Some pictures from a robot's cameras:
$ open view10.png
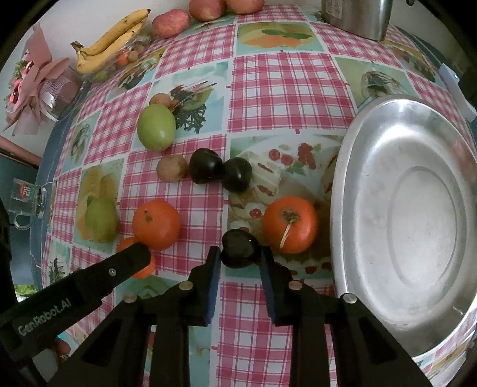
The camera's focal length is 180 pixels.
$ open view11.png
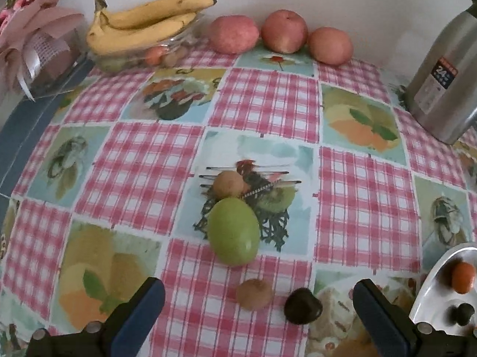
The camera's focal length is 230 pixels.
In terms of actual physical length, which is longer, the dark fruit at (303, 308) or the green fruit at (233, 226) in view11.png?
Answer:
green fruit
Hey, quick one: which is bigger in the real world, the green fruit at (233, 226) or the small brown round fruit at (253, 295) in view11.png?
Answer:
green fruit
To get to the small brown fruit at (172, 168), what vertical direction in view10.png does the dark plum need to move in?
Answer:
up
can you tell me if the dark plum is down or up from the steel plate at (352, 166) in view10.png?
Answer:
down
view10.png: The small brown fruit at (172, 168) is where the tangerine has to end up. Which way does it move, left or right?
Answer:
left
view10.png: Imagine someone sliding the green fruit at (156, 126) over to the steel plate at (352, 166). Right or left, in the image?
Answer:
right
